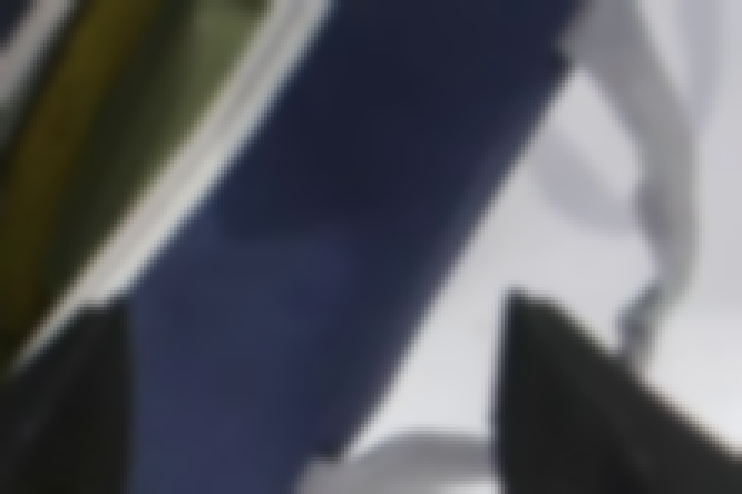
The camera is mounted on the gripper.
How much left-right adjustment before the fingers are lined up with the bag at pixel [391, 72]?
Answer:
right: 0.6 inches
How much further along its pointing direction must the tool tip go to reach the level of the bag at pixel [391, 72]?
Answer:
2.0 inches
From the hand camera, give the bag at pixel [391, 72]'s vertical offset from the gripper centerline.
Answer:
up: 0.9 inches
